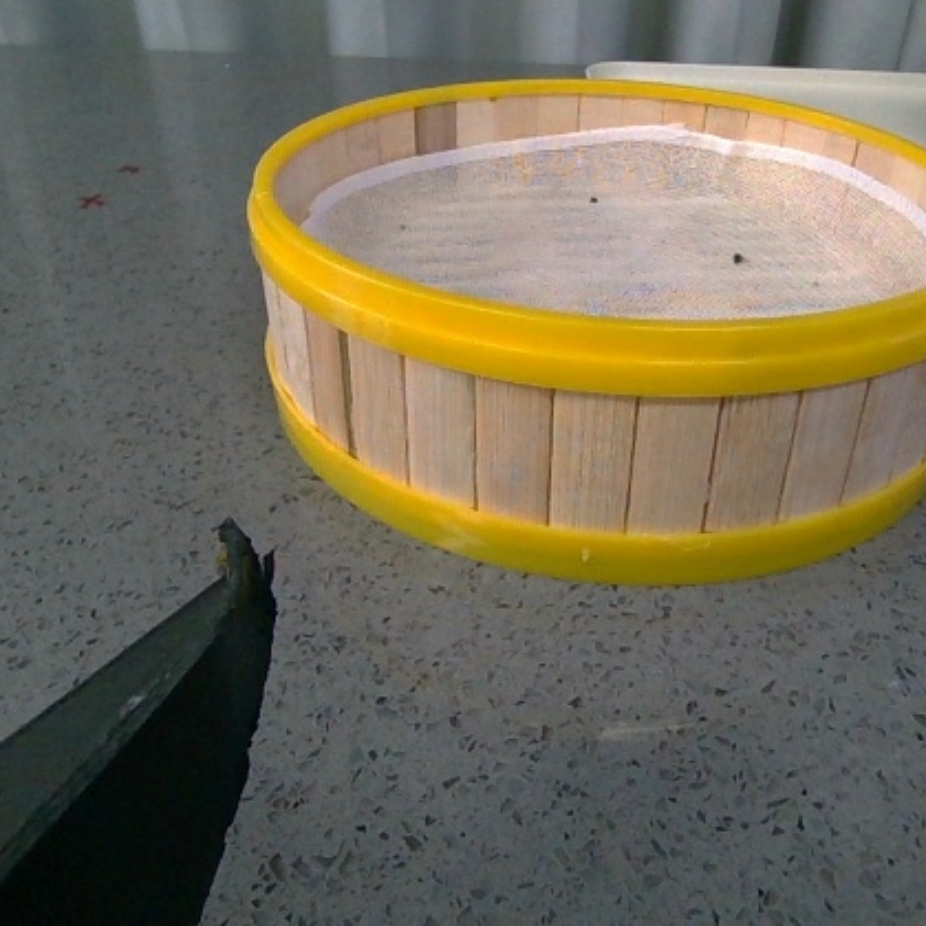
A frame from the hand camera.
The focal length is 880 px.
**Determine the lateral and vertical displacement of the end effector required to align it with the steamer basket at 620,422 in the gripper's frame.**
0.6 centimeters right, 2.6 centimeters down

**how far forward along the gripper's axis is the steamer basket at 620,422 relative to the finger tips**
8.2 centimeters

